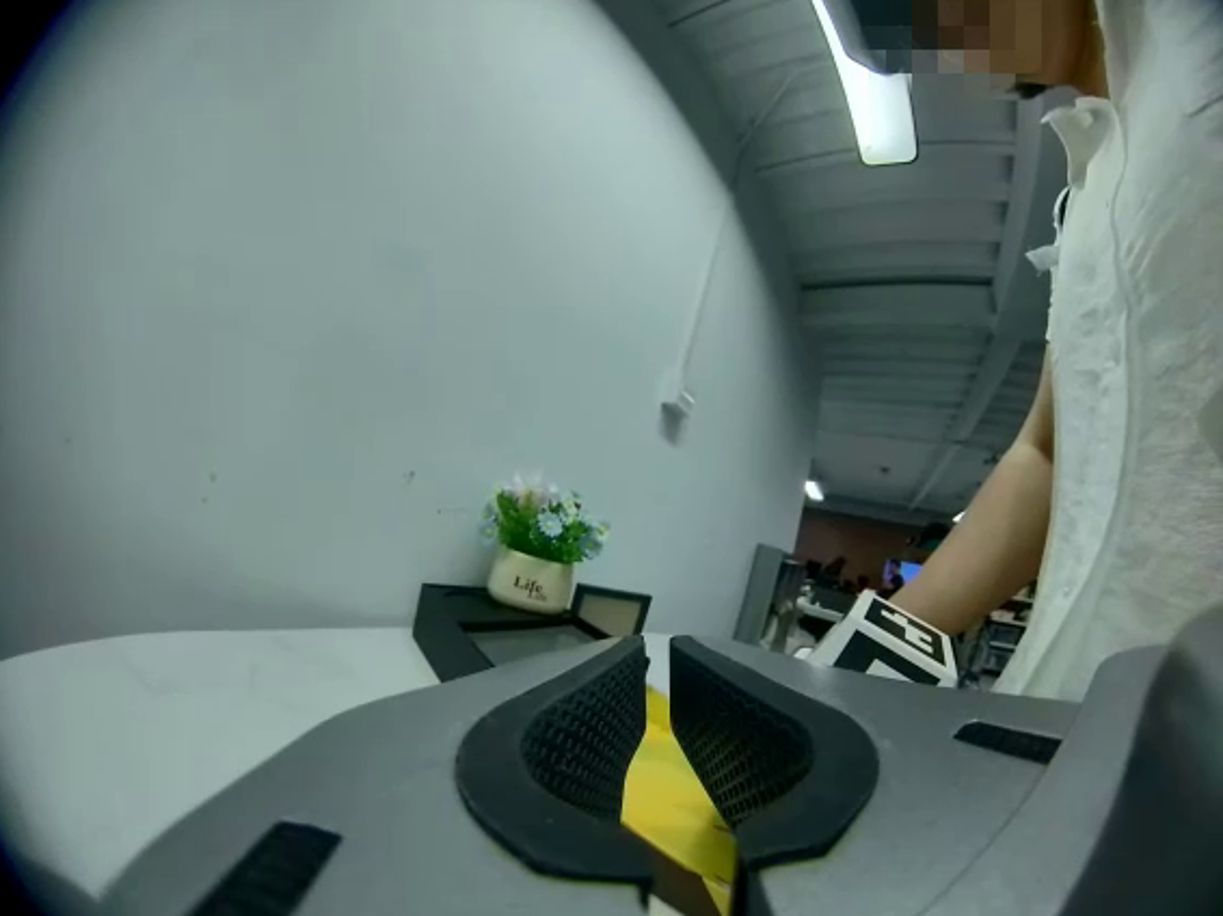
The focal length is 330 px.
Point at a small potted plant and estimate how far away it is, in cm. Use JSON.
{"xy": [541, 532], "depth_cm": 42.8}
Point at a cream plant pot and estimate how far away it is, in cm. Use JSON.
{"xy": [521, 582], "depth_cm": 42.9}
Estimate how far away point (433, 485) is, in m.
0.42
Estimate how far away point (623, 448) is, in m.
0.72
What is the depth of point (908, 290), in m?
1.39
